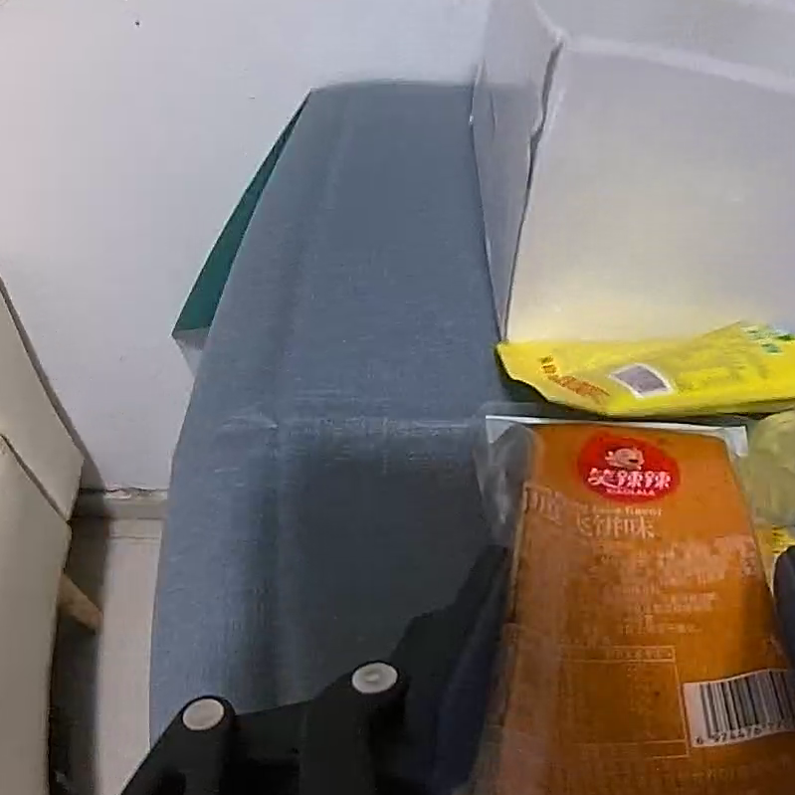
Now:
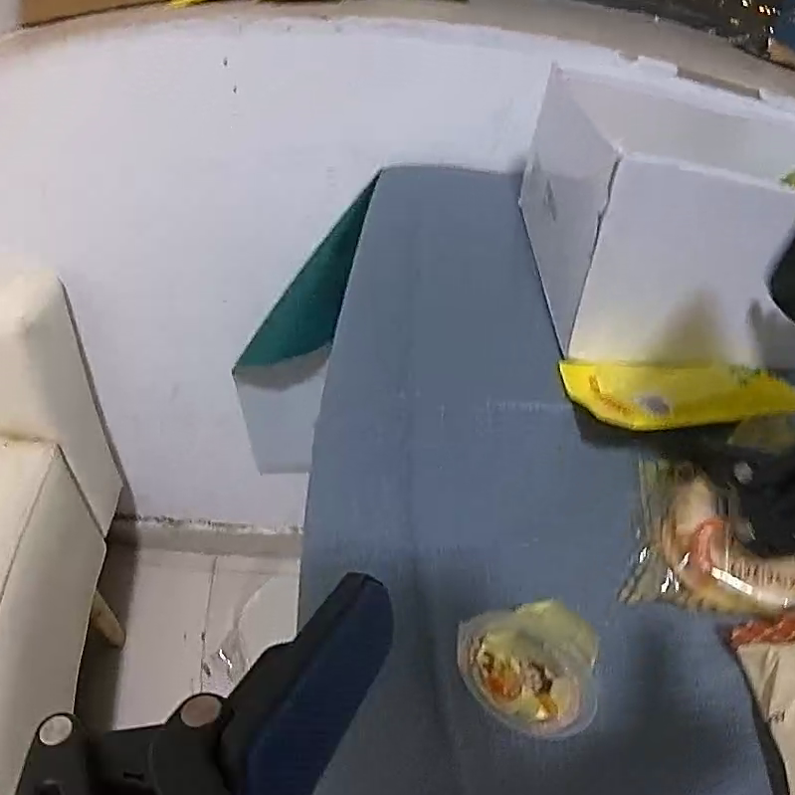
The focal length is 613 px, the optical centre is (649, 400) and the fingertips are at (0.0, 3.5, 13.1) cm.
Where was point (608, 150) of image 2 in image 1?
[545, 38]
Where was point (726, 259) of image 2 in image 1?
[725, 186]
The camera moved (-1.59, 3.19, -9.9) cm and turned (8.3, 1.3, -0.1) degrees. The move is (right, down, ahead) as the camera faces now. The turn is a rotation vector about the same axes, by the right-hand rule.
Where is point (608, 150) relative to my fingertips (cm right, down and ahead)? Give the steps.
In image 1: (545, 38)
Lens distortion: too large to triangulate
Depth ≈ 26.5 cm
Right of the camera ≈ -1.9 cm
Down from the camera ≈ -11.5 cm
From the fingertips = (right, down, depth) − fingertips = (-1.9, -11.5, 26.5) − (0.0, 3.5, 13.1) = (-1.9, -15.0, 13.4) cm
Between the fingers? no
